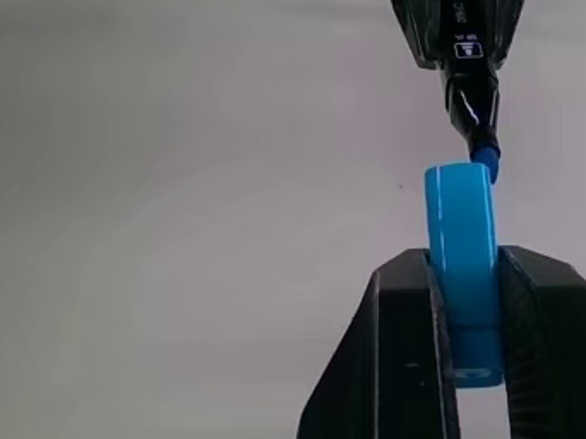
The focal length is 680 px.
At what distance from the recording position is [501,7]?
0.446ft

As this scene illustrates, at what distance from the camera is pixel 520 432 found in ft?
0.241

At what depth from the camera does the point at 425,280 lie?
0.083m

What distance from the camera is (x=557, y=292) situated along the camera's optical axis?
7.4 cm

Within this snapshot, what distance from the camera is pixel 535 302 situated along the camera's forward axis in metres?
0.073

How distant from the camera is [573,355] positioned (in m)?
0.066

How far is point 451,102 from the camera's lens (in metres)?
0.135

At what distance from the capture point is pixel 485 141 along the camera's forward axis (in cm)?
12.9

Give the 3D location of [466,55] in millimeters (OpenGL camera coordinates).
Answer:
(36, 34, -136)

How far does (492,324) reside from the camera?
90 mm
